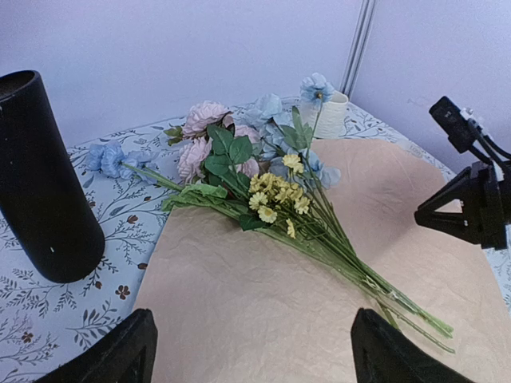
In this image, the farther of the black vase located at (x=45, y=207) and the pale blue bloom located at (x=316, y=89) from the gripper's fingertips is the pale blue bloom.
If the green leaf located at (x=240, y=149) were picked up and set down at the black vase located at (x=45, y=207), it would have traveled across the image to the left.
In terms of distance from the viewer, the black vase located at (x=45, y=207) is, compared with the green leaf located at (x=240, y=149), closer.
